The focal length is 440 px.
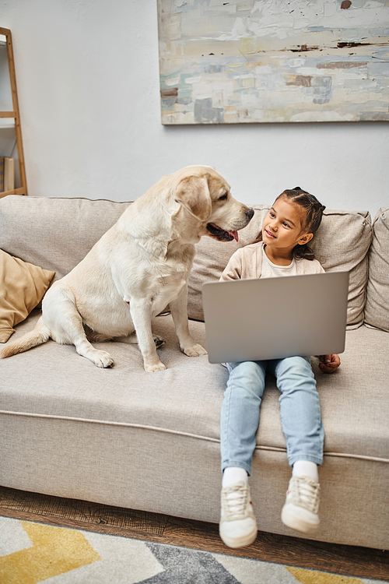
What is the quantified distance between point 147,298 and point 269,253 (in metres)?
0.51

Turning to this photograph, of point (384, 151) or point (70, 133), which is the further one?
point (70, 133)

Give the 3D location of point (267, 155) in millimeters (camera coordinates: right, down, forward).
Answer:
(417, -783, 2541)

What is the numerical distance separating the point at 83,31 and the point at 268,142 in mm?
1290

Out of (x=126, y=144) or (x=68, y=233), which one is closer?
(x=68, y=233)

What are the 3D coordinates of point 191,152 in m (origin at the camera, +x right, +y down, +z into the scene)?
(-0.02, -0.83, 2.65)

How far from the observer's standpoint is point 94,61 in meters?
2.66

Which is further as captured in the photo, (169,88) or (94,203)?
(169,88)

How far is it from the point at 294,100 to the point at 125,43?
1.04m

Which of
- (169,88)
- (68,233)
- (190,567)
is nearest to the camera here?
(190,567)

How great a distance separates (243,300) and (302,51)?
1.71 meters

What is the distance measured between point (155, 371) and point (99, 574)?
2.07ft

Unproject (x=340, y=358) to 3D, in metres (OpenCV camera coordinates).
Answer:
(0.54, 0.25, 1.65)

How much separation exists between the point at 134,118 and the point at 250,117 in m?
0.71

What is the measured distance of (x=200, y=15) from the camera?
238 cm

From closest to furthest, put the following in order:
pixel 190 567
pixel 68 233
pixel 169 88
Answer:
pixel 190 567 < pixel 68 233 < pixel 169 88

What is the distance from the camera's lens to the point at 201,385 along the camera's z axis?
1449 millimetres

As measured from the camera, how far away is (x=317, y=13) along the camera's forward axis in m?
2.23

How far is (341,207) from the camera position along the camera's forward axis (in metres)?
2.53

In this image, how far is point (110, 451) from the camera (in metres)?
1.41

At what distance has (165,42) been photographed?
2467 millimetres

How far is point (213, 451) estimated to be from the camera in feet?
4.27

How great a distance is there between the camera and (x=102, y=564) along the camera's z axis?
130 cm
